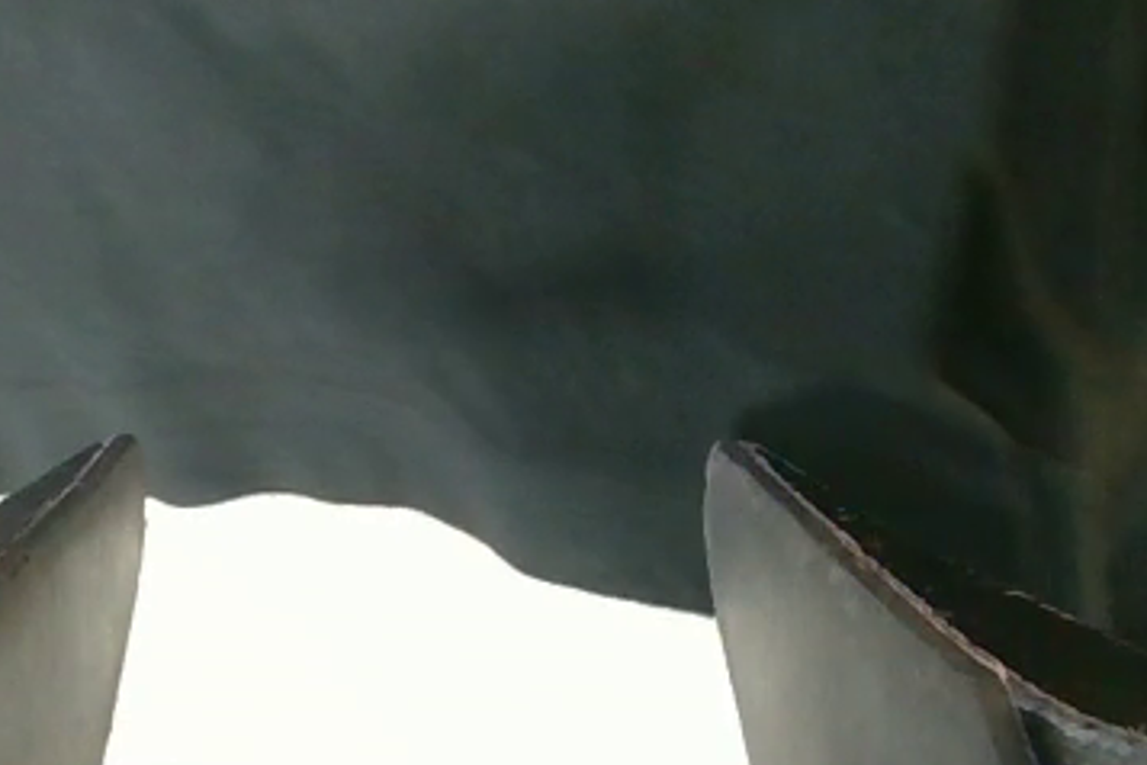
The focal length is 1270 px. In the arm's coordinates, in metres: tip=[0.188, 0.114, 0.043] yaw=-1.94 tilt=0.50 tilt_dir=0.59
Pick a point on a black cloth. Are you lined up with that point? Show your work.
Black cloth: at (448, 24)
Going straight down, the gripper lands at: (489, 374)
Error right in the image ≈ -0.006 m
Error up in the image ≈ 0.047 m
Image right, in the arm's axes = (cos(yaw), sin(yaw)) = (cos(-1.94), sin(-1.94)) = (-0.361, -0.933)
Image up, in the arm's axes = (-sin(yaw), cos(yaw)) = (0.933, -0.361)
Move = error right · image right + error up · image up = -0.006 · (-0.361, -0.933) + 0.047 · (0.933, -0.361) = (0.046, -0.011) m
New position = tip + move = (0.188, 0.114) + (0.046, -0.011) = (0.234, 0.103) m
Length of the move = √(0.046² + (-0.011)²) = 0.047 m
Lined up (within 0.02 m)? 0.047 ≥ 0.02, so no
